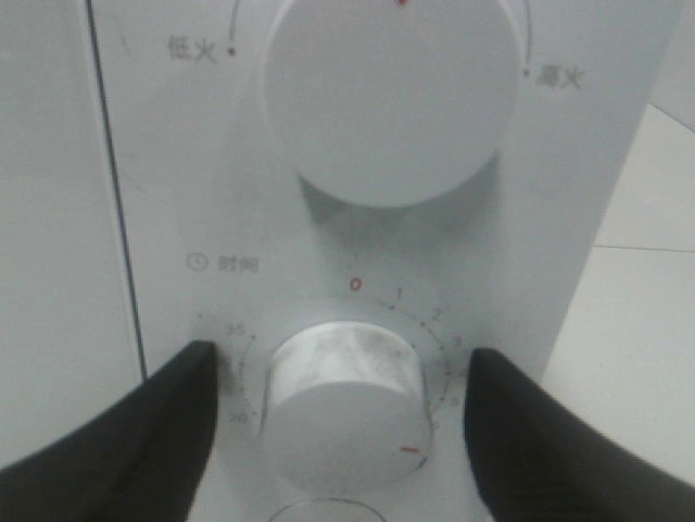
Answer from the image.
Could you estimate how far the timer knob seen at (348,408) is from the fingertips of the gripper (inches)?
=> My estimate: 0.5 inches.
